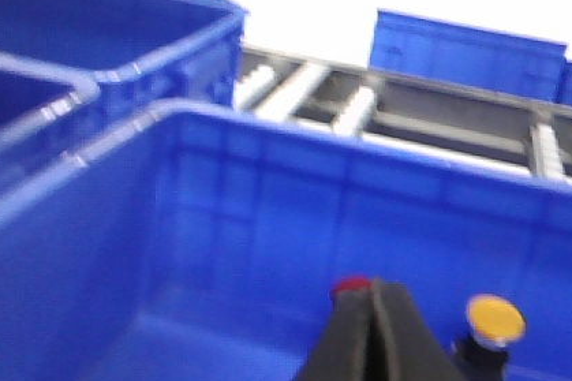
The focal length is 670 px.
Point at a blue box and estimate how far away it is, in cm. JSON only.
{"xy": [149, 43], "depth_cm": 76.4}
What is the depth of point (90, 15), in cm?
77.2
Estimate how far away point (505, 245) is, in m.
0.449
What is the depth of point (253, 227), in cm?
48.1
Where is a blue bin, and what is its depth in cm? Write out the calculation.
Position in the image: (410, 45)
Edges: (374, 39), (561, 73)
Span in pixels = sqrt((561 - 374)**2 + (73 - 39)**2) = 190 px
True span ~ 30.8 cm
Distance = focal length * true span / span in pixels = 670 * 30.8 / 190 = 108.6 cm
